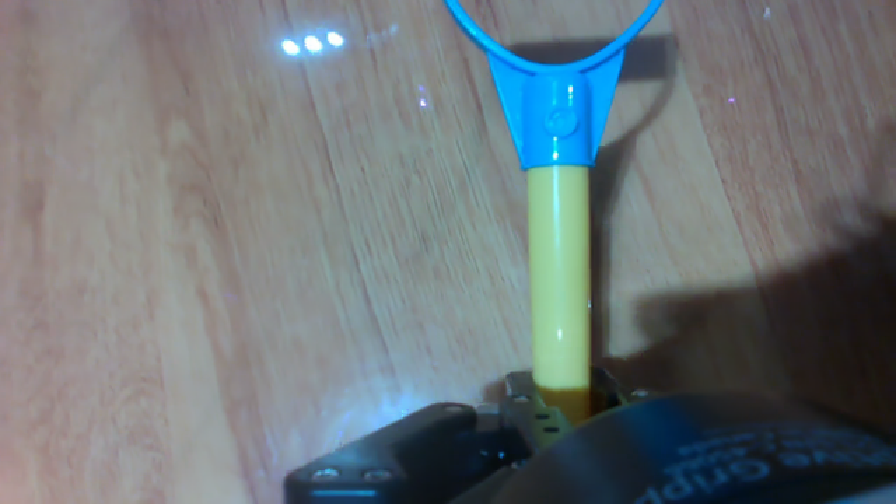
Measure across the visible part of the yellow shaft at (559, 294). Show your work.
Actual span ≈ 1.6 cm
Opposite edges: (530, 296), (589, 294)
Apparent span = sqrt((589 - 530)^2 + (296 - 294)^2) = 59 px
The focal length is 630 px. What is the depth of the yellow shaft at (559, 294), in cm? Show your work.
Depth = focal length * actual span / apparent span = 630 * 1.6 / 59 = 17.1 cm
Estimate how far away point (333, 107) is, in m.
0.321
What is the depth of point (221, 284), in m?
0.304
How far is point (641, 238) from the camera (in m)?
0.293
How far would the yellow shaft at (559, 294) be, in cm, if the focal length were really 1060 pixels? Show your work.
Depth = focal length * actual span / apparent span = 1060 * 1.6 / 59 = 28.7 cm
